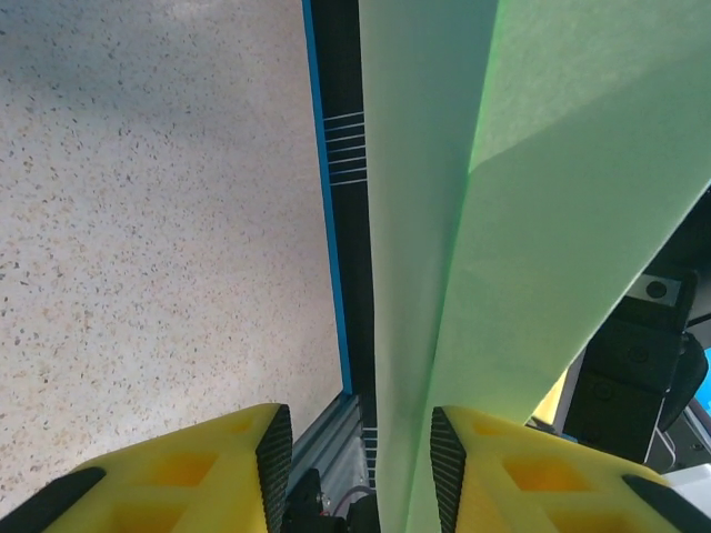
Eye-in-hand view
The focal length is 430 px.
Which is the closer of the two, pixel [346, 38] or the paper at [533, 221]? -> the paper at [533, 221]
